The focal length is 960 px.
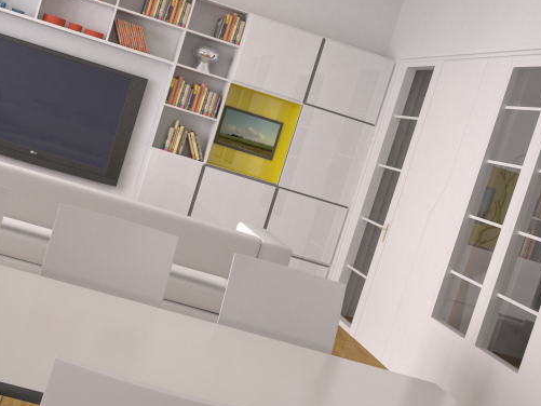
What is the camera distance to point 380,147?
29.4ft

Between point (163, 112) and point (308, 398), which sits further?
point (163, 112)

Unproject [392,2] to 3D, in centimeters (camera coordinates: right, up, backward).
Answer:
(120, 198, -959)

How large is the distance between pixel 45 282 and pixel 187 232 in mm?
2115

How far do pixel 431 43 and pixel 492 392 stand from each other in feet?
12.2

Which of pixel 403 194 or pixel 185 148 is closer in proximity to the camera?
pixel 403 194

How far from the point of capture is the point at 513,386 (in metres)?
5.58

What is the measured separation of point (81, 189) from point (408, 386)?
7.86 feet

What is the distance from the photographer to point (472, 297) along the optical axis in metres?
6.48

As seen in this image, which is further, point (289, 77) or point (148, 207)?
point (289, 77)

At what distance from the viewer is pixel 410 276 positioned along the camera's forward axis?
293 inches

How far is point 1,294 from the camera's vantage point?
2760mm

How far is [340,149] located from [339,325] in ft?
5.67

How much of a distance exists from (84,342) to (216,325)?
2.72 feet

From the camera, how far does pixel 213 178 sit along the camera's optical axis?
905 cm

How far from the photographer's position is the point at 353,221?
9098mm

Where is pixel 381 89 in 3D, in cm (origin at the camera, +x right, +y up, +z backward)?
(106, 109, -927)

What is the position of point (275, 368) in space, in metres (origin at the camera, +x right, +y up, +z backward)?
(0.02, -0.51, -2.94)

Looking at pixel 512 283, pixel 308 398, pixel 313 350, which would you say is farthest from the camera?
pixel 512 283

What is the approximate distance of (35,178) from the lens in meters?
5.00

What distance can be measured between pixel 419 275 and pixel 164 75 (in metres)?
3.33

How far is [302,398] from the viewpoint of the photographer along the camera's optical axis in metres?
2.68

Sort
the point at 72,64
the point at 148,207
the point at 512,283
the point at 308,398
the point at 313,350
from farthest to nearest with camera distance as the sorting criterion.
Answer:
the point at 72,64 → the point at 512,283 → the point at 148,207 → the point at 313,350 → the point at 308,398
